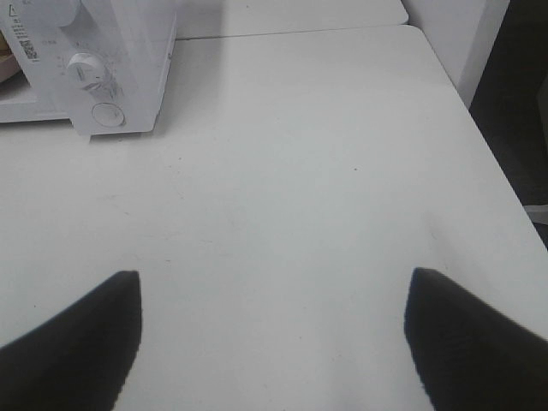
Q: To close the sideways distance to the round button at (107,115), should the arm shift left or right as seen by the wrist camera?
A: Left.
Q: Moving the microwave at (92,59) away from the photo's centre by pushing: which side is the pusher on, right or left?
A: Right.
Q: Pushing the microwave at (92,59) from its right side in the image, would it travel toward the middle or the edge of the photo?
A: The edge.
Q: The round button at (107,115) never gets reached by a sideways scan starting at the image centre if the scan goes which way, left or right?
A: Right.
